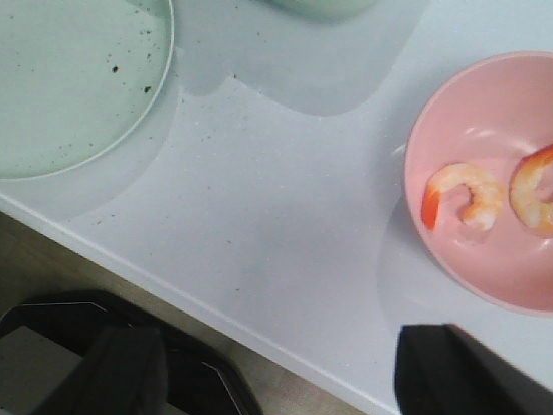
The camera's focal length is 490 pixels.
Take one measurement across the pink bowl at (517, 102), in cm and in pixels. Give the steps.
Physical span ≈ 12.3 cm
Edge pixels: (499, 55), (499, 304)
Apparent span = 304 - 55 = 249 px
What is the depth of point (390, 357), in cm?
27.9
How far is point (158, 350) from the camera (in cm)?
10.1
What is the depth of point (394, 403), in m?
0.273
